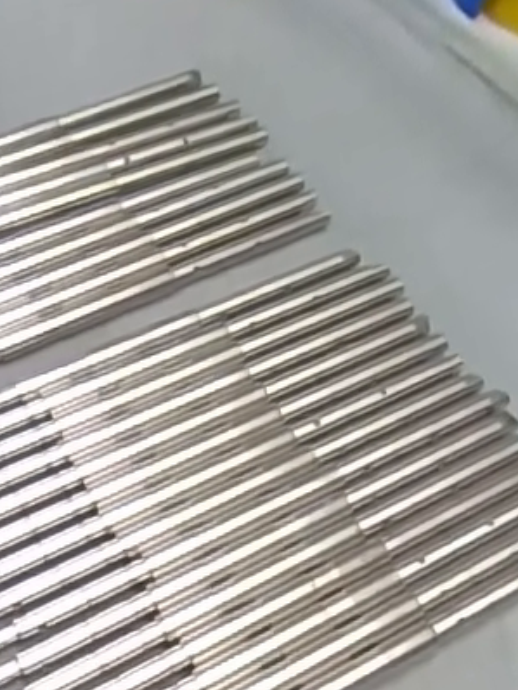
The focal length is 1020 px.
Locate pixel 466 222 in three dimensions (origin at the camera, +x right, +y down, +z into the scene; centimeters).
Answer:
(8.2, -4.8, 42.4)

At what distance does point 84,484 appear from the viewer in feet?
1.109

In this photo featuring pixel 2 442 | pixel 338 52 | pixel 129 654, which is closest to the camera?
pixel 129 654

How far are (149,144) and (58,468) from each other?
0.529 ft

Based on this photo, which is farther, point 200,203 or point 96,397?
point 200,203

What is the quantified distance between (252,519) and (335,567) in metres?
0.031

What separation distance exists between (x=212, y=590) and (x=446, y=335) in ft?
0.447

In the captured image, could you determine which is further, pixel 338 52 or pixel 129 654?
pixel 338 52

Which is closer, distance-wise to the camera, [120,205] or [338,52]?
[120,205]

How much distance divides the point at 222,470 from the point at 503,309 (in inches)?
5.18

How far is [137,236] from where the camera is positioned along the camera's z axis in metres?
0.409

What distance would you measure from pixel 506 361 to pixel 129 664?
181 mm

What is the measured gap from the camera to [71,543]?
325 mm

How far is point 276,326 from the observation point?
0.388 m

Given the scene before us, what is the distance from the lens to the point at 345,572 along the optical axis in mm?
329

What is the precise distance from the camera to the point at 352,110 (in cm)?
45.9

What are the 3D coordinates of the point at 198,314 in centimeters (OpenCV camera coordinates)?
(-2.4, -1.1, 38.9)

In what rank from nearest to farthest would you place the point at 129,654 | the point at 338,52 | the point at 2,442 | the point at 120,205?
the point at 129,654 → the point at 2,442 → the point at 120,205 → the point at 338,52

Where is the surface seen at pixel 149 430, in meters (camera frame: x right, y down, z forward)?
(-0.038, 0.030, 0.353)

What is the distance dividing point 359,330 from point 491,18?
8.14 inches

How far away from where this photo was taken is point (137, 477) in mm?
342

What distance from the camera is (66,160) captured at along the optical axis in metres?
0.426

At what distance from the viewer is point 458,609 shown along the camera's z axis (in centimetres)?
32.7
